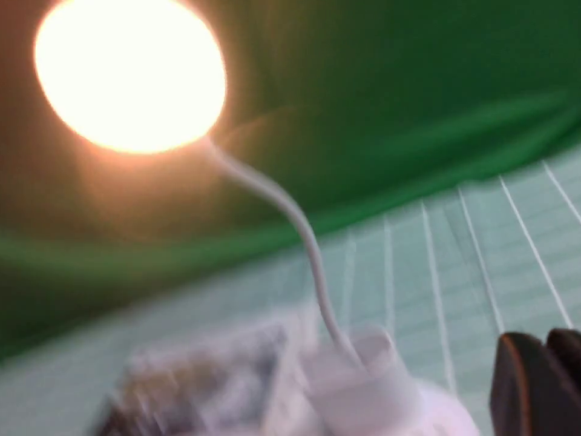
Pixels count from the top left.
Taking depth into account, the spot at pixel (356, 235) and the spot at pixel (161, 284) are 29.2 centimeters apart.
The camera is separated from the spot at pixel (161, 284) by 79.4 centimeters.
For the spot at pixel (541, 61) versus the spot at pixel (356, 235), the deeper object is the spot at pixel (356, 235).
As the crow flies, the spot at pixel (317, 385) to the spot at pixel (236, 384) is 15.2 centimeters.
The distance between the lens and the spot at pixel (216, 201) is 73.6 centimeters.
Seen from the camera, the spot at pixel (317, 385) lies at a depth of 35.3 centimeters.
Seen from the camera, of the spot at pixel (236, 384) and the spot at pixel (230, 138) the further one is the spot at pixel (230, 138).
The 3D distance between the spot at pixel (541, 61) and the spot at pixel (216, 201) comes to 42.9 centimeters.
